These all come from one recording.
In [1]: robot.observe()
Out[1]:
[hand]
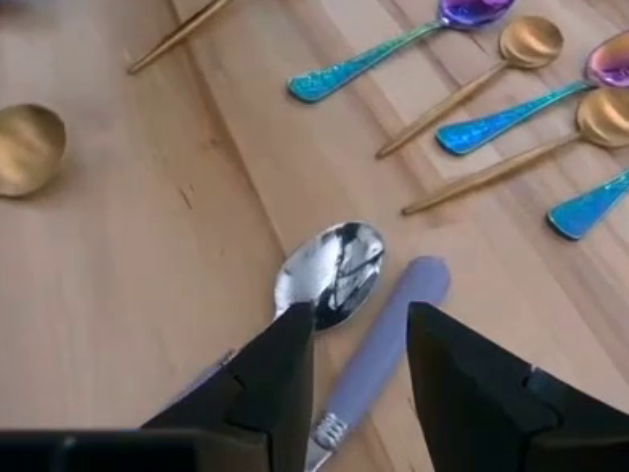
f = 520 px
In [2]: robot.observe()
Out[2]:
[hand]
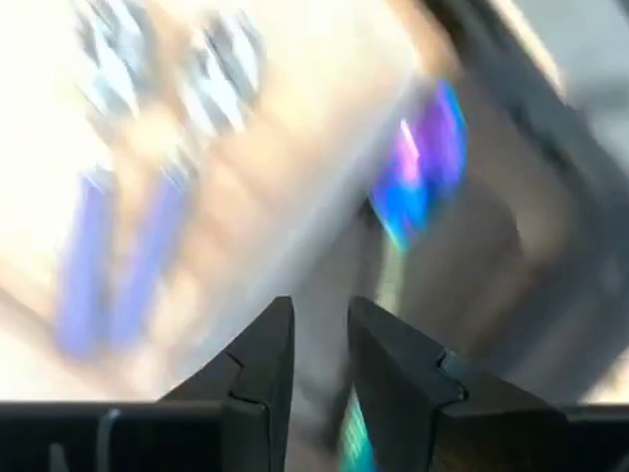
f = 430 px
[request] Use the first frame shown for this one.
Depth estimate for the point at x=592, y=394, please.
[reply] 8 inches
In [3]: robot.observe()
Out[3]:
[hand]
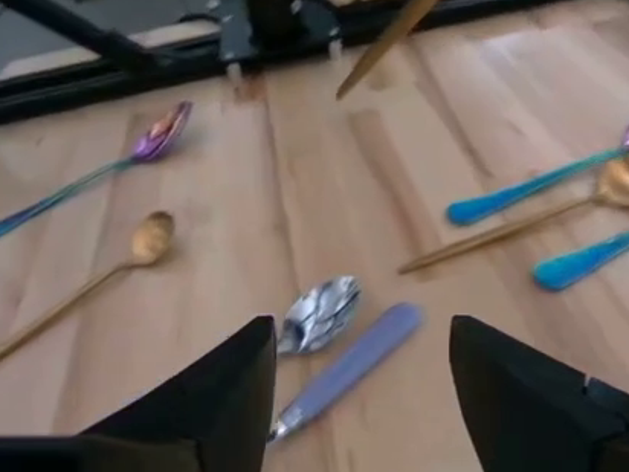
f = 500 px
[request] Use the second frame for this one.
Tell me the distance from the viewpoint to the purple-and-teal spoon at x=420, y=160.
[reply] 10 inches
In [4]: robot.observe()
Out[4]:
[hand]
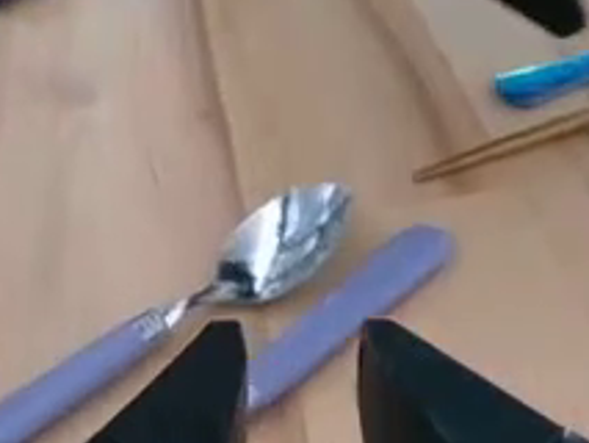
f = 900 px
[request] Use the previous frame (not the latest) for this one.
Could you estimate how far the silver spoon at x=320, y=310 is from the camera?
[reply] 10 inches
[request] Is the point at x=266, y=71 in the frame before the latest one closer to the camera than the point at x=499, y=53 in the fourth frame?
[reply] no
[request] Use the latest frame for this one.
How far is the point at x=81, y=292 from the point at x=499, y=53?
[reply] 8 inches
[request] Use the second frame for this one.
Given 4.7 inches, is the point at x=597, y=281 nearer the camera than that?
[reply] no
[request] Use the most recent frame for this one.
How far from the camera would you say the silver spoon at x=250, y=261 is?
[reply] 11 inches
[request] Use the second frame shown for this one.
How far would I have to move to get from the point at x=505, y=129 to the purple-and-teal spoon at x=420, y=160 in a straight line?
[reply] 2 inches
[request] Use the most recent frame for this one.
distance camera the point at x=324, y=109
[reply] 14 inches
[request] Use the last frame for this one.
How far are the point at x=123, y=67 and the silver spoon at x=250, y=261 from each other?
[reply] 6 inches
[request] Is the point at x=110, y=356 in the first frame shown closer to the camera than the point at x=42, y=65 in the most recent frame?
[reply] yes
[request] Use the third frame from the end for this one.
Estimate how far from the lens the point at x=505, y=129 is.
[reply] 10 inches
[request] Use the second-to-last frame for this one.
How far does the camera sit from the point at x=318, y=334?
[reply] 10 inches
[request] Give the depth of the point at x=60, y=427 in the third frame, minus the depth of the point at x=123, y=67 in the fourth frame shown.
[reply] -5 inches
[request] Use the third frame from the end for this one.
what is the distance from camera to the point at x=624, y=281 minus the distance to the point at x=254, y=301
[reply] 2 inches
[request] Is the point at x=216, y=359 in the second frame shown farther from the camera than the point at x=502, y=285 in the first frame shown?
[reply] no
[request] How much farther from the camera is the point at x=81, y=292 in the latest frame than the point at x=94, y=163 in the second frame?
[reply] 4 inches
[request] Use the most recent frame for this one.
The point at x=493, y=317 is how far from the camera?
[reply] 11 inches
